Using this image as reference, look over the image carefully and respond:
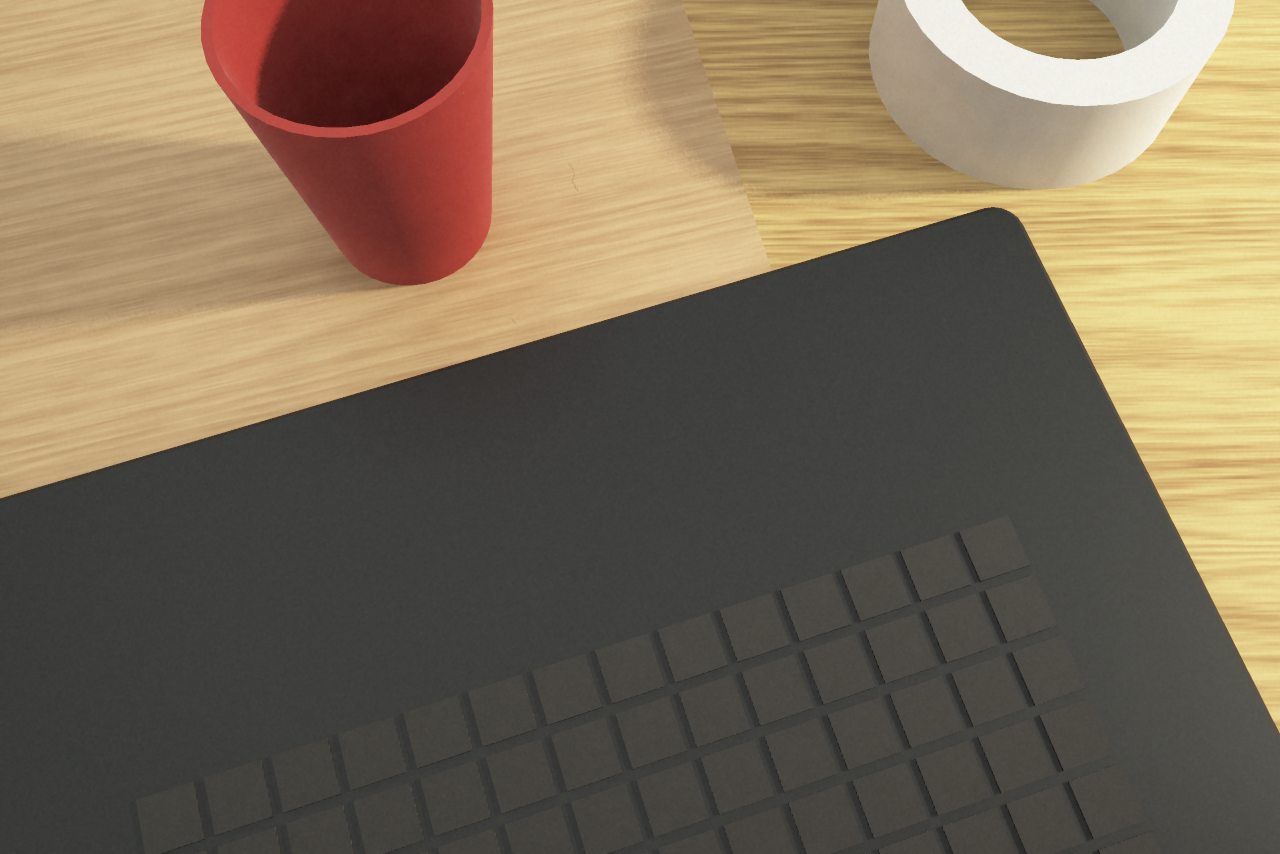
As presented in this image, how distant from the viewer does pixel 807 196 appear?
43.0 centimetres

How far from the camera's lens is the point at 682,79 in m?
0.447

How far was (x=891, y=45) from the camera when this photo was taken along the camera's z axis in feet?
1.384

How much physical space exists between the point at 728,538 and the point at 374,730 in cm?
11.6

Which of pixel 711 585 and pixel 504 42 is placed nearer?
pixel 711 585

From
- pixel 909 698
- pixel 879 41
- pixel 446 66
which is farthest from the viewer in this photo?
pixel 879 41

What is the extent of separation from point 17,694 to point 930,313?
0.974ft

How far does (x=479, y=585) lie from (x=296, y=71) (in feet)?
0.542

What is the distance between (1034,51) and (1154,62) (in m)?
0.066

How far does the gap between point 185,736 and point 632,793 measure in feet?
0.417

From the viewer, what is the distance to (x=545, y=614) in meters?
0.364

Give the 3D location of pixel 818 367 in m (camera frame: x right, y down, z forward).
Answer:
(0.056, -0.019, 0.393)

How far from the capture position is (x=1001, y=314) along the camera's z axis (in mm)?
400

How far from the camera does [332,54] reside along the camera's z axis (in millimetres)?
385

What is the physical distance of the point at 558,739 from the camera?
1.149 feet

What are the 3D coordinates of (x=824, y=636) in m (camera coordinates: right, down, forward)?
(0.054, 0.061, 0.362)

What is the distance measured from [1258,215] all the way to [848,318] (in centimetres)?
15.3

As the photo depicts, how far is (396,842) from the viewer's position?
34.0cm

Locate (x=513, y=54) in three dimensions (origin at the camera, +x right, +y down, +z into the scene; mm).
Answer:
(-46, -135, 451)

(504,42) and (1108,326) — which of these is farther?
(504,42)

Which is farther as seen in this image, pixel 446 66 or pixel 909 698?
pixel 446 66

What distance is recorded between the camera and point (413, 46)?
388 millimetres

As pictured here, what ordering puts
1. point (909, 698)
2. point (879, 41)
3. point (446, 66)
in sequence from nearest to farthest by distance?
point (909, 698) < point (446, 66) < point (879, 41)
